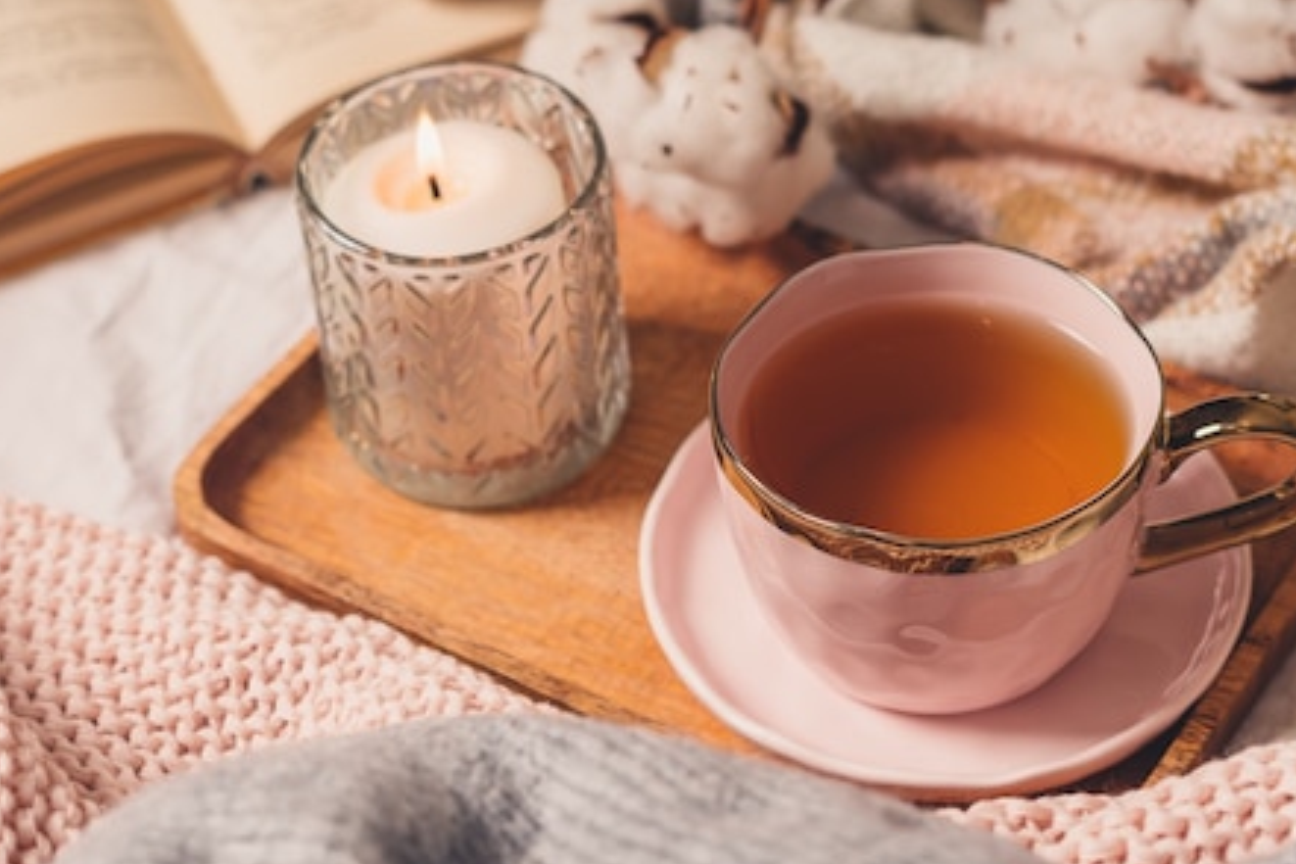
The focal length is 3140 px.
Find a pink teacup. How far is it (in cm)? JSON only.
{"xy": [962, 468], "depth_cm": 69.0}
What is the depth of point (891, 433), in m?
0.699
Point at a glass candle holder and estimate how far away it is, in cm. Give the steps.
Position in the image: (468, 280)
Edge pixels: (439, 69), (498, 504)
Size in the image = sqrt((498 - 439)^2 + (504 - 69)^2) = 439 px
True size ≈ 10.3 cm
Distance = focal length * true size / size in the image = 3140 * 10.3 / 439 = 73.7 cm
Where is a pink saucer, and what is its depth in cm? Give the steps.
Position in the image: (959, 744)
Edge pixels: (653, 627), (1212, 674)
Size in the image = sqrt((1212 - 653)^2 + (674 - 627)^2) = 561 px
True size ≈ 12.3 cm
Distance = focal length * true size / size in the image = 3140 * 12.3 / 561 = 68.8 cm
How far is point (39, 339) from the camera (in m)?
0.841
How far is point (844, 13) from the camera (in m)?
0.863
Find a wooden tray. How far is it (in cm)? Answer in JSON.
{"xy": [589, 530], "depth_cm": 74.4}
